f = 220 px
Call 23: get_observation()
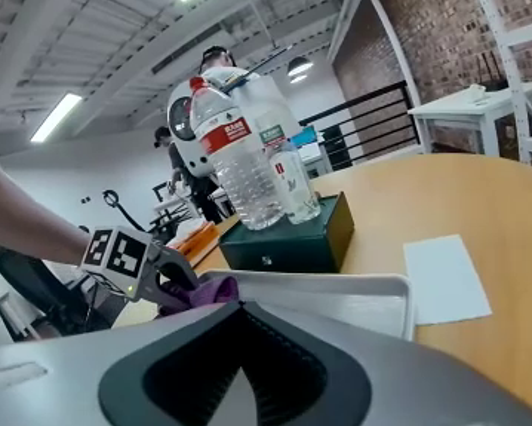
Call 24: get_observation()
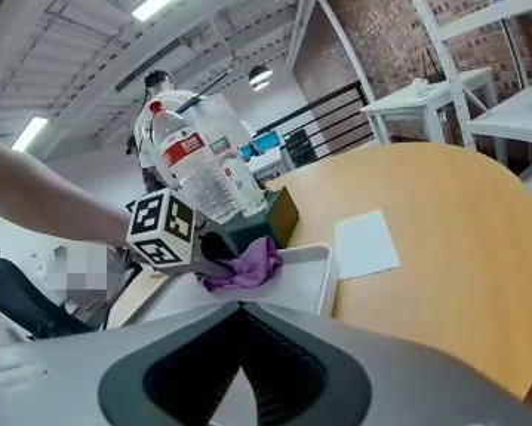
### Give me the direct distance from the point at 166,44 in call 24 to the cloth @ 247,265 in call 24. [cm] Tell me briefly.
About 338 cm.

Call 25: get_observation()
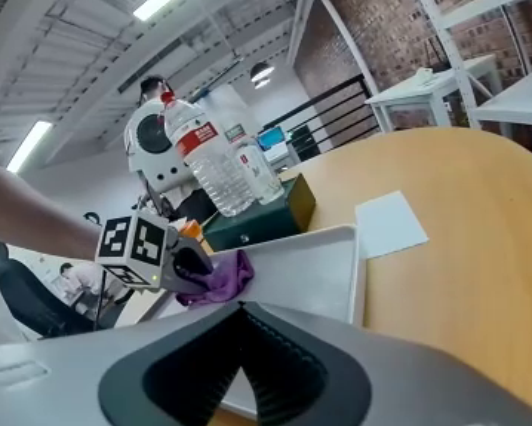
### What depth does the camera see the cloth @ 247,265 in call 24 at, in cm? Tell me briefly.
Estimated at 36 cm.

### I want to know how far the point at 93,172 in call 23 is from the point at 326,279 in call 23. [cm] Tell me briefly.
The distance is about 475 cm.

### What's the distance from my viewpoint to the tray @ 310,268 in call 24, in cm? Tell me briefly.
33 cm.

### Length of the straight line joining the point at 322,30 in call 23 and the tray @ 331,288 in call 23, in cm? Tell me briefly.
Close to 556 cm.

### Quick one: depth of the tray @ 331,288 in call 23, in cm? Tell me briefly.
About 30 cm from the camera.

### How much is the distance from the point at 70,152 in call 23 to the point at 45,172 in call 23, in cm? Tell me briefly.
About 65 cm apart.

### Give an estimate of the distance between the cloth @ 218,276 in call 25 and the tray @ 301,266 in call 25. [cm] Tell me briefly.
~14 cm

